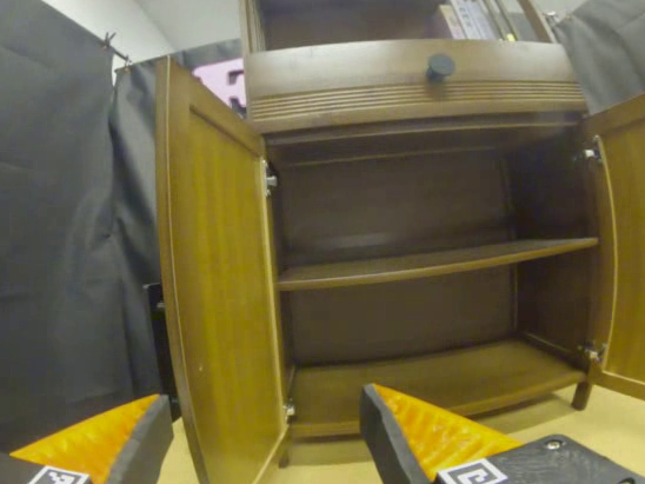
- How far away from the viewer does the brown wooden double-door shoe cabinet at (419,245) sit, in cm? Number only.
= 89.8
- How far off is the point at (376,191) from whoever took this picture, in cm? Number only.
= 89.0
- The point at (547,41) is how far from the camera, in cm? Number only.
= 54.5
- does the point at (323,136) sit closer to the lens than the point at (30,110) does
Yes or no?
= yes
